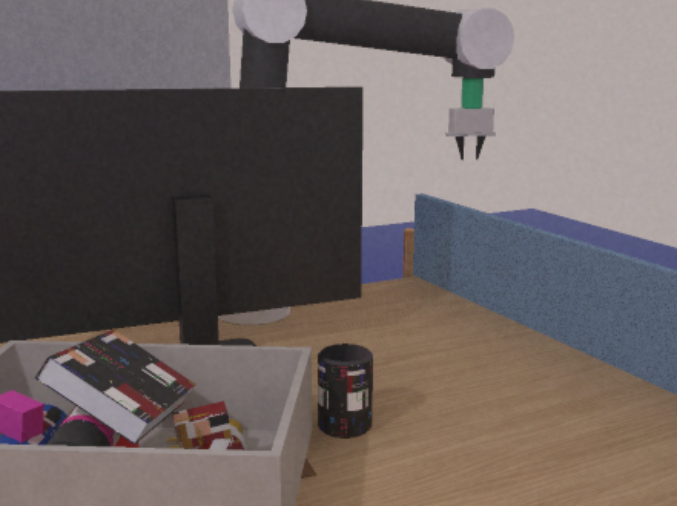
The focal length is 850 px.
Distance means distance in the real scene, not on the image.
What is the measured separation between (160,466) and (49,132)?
562mm

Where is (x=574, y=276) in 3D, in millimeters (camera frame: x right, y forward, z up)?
(403, 1423, -40)

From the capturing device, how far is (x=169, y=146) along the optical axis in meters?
1.258

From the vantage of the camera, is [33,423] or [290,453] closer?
[290,453]

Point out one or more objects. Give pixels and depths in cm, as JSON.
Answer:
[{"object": "block", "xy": [16, 416], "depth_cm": 96.6}, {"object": "can", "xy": [344, 390], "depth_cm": 109.6}, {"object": "monitor", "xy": [166, 204], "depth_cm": 127.6}, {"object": "book", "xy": [117, 384], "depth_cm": 90.5}]

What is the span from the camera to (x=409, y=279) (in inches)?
72.92

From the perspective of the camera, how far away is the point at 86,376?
2.881ft

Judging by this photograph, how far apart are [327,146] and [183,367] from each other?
438mm

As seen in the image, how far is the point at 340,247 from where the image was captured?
140.4 cm

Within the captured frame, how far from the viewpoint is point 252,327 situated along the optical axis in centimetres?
154.9

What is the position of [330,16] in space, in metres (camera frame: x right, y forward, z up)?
(-0.012, 1.486, 0.409)

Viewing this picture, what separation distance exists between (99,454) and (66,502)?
0.066 metres

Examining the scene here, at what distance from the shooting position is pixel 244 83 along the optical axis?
1495 millimetres

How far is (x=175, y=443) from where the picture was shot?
1.100 m

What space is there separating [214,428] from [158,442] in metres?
0.155

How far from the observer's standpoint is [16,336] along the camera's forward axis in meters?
1.236
